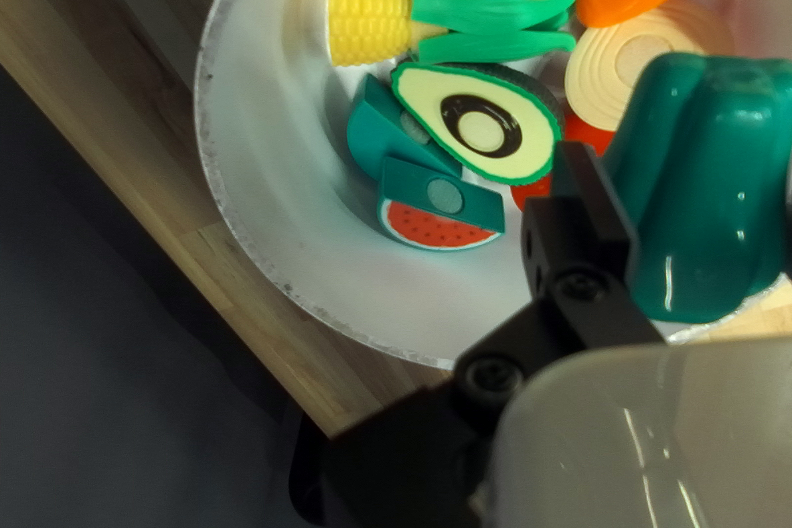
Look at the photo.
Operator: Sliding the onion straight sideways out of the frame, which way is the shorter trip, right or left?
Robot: right
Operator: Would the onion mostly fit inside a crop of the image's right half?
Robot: yes
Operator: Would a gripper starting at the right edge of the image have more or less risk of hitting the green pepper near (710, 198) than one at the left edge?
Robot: more
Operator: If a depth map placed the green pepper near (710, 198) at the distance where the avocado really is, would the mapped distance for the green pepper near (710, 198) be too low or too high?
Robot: too high
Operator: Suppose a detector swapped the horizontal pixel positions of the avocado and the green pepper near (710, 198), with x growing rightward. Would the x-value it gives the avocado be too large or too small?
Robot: too large
